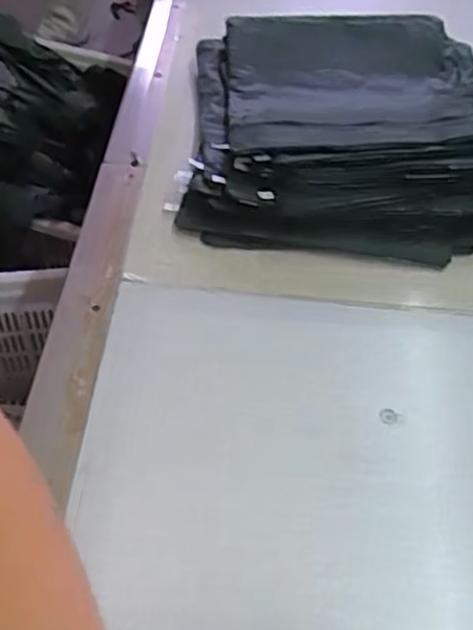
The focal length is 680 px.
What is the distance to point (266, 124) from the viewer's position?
28.18 inches

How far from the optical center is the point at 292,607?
1.462 ft

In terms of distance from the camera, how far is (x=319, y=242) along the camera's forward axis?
648mm

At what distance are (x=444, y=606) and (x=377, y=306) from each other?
258mm

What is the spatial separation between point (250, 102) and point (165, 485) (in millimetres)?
456

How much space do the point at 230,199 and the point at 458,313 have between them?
0.24m

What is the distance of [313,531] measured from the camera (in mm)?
485

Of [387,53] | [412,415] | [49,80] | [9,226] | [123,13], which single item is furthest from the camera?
[123,13]

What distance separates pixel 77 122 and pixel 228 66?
642mm

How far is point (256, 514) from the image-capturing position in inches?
19.43

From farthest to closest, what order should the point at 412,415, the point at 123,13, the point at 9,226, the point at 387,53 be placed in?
1. the point at 123,13
2. the point at 9,226
3. the point at 387,53
4. the point at 412,415

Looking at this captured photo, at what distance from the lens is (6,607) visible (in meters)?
0.27

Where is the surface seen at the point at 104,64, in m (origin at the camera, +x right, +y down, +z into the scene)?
(-0.308, -0.583, 1.569)

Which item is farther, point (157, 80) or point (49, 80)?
point (49, 80)

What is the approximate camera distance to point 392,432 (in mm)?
536

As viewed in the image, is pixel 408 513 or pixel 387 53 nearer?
pixel 408 513

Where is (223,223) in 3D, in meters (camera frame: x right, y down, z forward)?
(-0.012, -0.088, 0.654)

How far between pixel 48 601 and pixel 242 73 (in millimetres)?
655

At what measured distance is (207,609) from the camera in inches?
17.35

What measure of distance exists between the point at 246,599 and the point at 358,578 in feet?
0.25

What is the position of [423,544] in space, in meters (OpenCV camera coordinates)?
(0.132, 0.162, 0.481)

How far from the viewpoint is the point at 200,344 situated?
1.900 ft

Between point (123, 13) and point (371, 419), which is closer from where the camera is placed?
point (371, 419)
